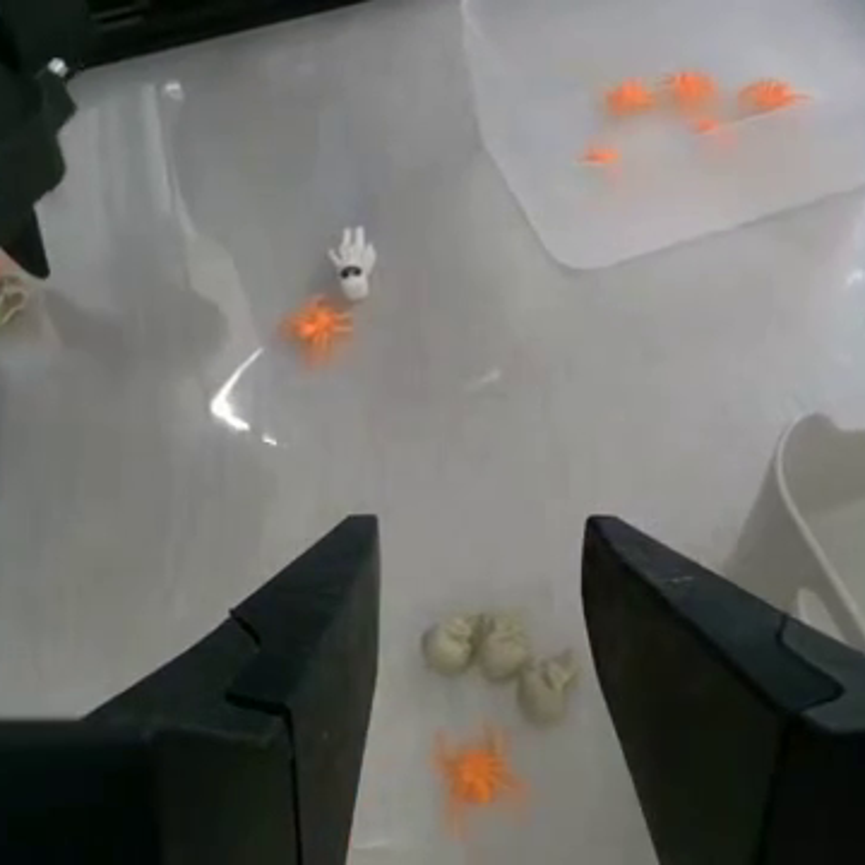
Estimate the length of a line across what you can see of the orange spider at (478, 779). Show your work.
Actual size ≈ 2.1 cm
Opposite edges: (447, 786), (513, 773)
Size in the image = √((513 − 447)² + (786 − 773)²) = 67 px
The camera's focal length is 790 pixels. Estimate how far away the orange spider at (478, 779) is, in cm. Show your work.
Distance from the camera = focal length × actual size / size in the image = 790 × 2.1 / 67 = 24.8 cm
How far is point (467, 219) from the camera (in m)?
0.360
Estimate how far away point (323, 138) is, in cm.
39.7
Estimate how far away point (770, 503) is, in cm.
20.4
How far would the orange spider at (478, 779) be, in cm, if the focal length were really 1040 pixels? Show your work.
Distance from the camera = focal length × actual size / size in the image = 1040 × 2.1 / 67 = 32.6 cm
